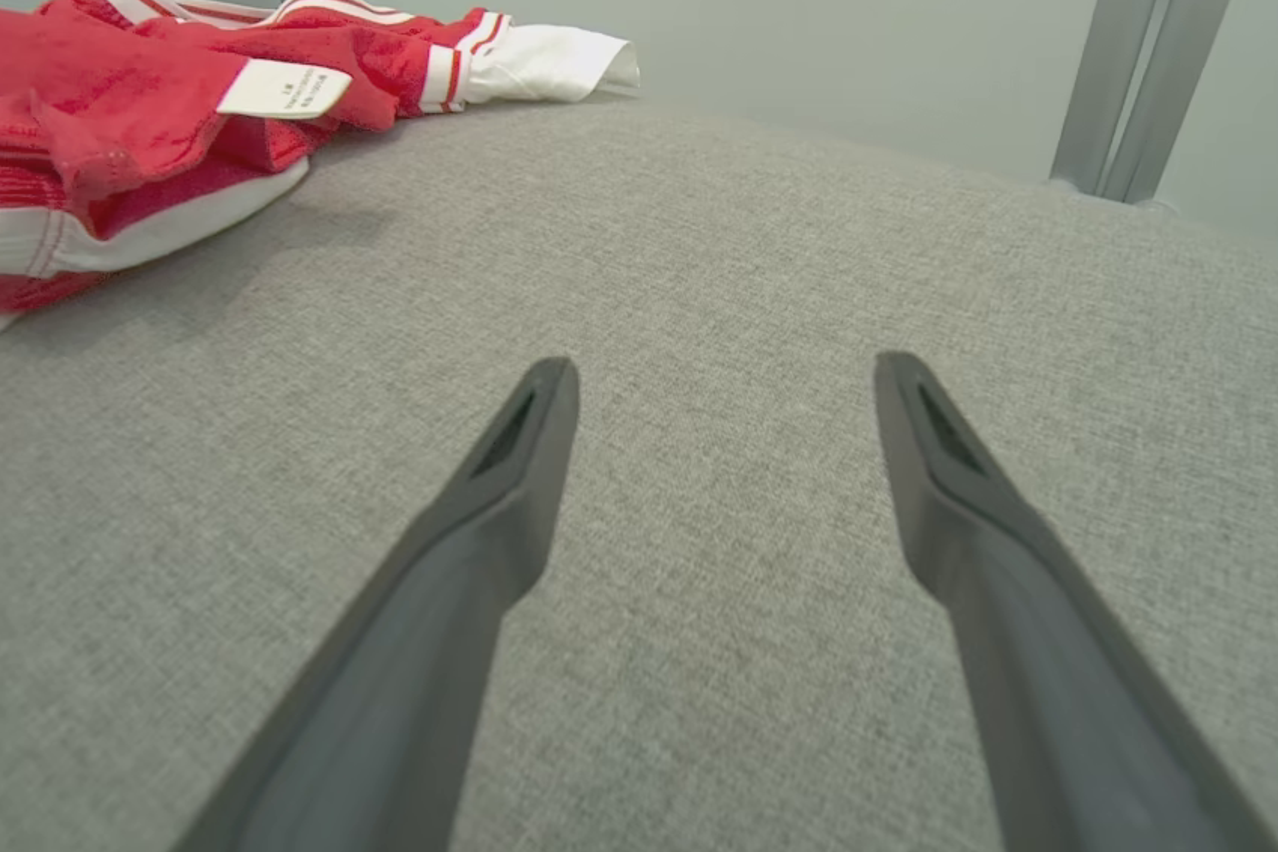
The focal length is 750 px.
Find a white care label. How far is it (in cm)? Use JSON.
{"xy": [280, 89], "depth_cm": 23.0}
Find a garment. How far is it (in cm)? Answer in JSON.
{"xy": [113, 115], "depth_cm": 21.3}
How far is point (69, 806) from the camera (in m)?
0.118
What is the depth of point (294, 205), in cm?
27.5
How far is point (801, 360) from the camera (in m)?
0.195
